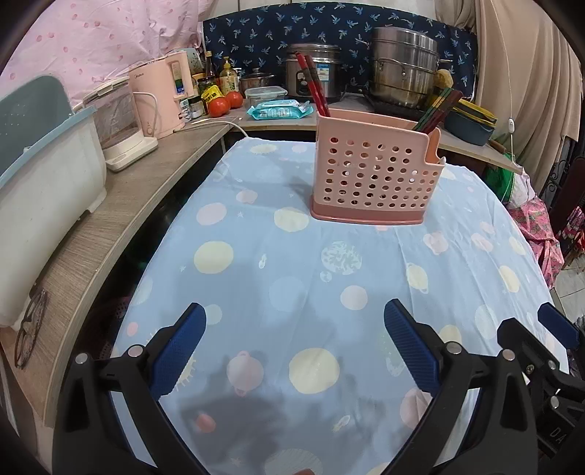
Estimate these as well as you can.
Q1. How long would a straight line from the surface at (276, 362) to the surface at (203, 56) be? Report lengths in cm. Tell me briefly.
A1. Around 140.3 cm, point to point.

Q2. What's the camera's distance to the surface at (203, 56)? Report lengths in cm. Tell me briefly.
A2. Close to 87.5 cm.

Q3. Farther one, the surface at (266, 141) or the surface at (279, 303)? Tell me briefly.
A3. Farther: the surface at (266, 141)

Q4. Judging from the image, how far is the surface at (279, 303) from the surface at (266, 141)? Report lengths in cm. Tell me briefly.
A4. About 43.3 cm apart.

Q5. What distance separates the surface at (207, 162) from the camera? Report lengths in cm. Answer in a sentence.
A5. The camera is 53.0 cm from the surface at (207, 162).

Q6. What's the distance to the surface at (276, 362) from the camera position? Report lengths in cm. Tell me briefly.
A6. About 18.7 cm from the camera.

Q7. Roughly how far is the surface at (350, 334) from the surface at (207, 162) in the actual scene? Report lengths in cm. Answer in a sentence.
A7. The distance is about 51.8 cm.

